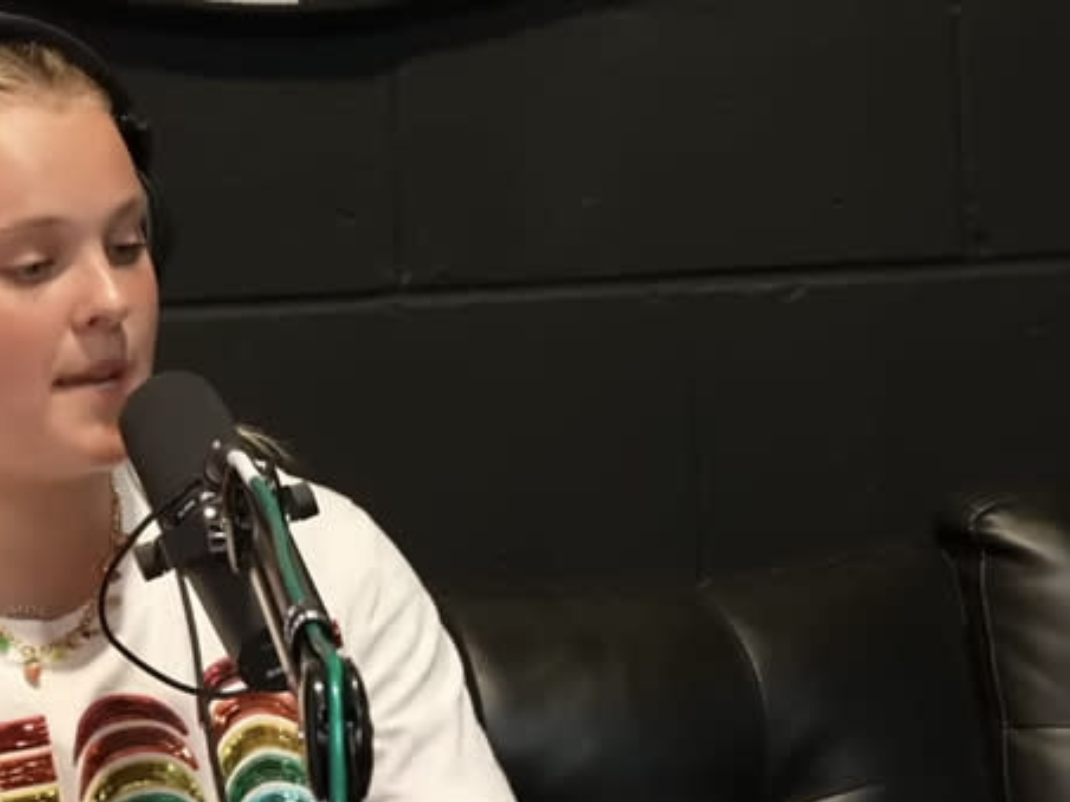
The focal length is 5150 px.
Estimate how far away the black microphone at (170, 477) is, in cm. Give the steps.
Edge pixels: (200, 374), (245, 680)
Physical size parallel to the image plane ≈ 14.9 cm
Size in the image = √((245 - 200)² + (680 - 374)²) = 309 px
Depth = focal length · physical size / size in the image = 5150 · 14.9 / 309 = 248.3 cm
